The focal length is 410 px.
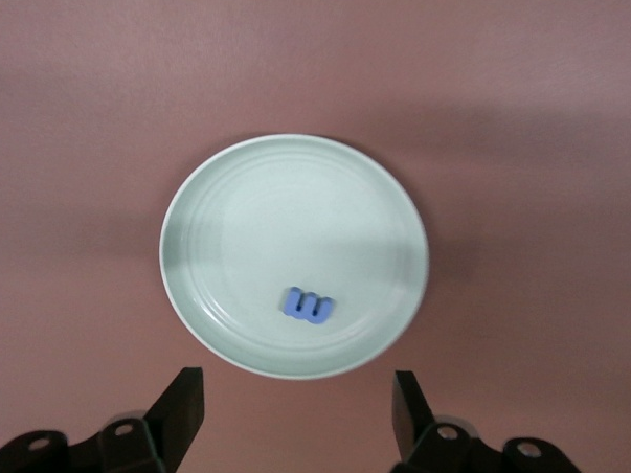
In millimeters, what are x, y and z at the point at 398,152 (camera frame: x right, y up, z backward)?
(61, 62, -299)

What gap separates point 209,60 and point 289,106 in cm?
6.2

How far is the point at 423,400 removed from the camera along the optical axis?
13.1 centimetres

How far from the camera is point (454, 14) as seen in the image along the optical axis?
0.267 meters

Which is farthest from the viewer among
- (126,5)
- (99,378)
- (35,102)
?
(99,378)

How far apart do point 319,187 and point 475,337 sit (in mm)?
193

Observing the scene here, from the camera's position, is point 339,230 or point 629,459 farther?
point 629,459

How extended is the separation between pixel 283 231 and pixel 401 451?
0.207 metres

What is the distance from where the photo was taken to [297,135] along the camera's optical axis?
26.8cm

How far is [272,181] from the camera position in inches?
11.96

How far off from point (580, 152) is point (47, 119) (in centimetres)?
39.1

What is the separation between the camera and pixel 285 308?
1.088 ft

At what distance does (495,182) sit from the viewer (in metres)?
0.305

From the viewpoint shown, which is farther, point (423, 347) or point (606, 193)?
point (423, 347)

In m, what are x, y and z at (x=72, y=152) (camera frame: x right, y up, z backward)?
(-0.181, 0.063, -0.304)

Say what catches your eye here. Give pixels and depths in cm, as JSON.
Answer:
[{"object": "green plate", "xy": [294, 199], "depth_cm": 30.9}]

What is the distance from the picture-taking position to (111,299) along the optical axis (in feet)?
1.141

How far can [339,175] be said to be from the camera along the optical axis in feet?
0.981
